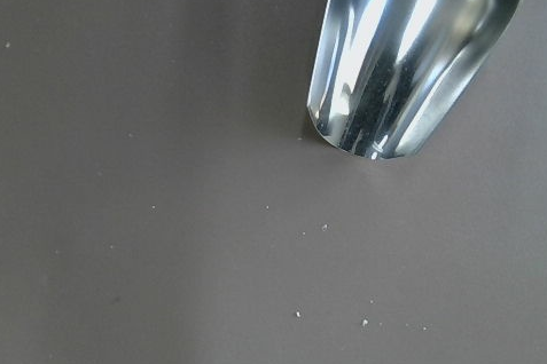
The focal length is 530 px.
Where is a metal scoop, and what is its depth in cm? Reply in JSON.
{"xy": [413, 34], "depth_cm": 29.2}
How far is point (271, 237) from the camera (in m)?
0.315
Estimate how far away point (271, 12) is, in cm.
31.0
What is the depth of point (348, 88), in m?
0.296
